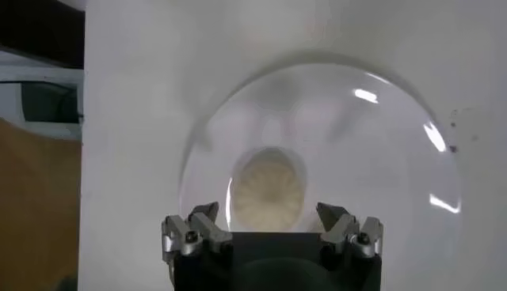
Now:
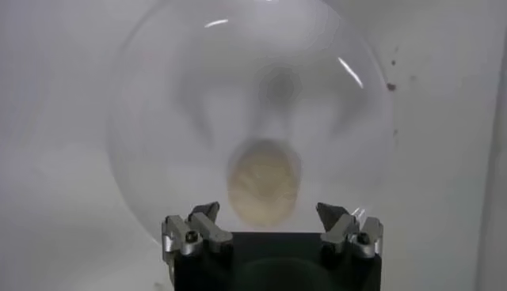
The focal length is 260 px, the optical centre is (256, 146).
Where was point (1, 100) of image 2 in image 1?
[89, 188]
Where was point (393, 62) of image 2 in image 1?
[452, 124]
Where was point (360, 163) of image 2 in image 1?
[427, 231]
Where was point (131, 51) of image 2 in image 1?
[202, 138]
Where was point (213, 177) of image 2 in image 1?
hidden
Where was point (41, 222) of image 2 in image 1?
out of view
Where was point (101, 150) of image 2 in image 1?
hidden
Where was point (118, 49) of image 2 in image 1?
[189, 134]
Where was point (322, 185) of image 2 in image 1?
[389, 254]
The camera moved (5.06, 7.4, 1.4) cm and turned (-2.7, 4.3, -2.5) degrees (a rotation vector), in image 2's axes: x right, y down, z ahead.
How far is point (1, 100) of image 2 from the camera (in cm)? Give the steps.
Match in image 1: (89, 188)
Lens distortion: small
Without the rotation = (89, 188) rotated by (2.7, -4.3, 2.5) degrees = (60, 169)
Parallax in y = 169 - 100 = 69 px
Pixels from centre = 169 - 146 = 23 px
Depth = (focal length × move down - pixels from centre × move ahead) / parallax = (260 × 7.4 - 23 × 1.4) / 69 = (1924 - 32.2) / 69 = 1891.8 / 69 = 27.4 cm
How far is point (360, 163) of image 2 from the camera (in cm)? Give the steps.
Match in image 1: (427, 231)
Lens distortion: small
Without the rotation = (427, 231) rotated by (2.7, -4.3, 2.5) degrees = (395, 221)
Parallax in y = 221 - 163 = 58 px
Pixels from centre = 221 - 146 = 75 px
Depth = (focal length × move down - pixels from centre × move ahead) / parallax = (260 × 7.4 - 75 × 1.4) / 58 = (1924 - 105) / 58 = 1819 / 58 = 31.4 cm
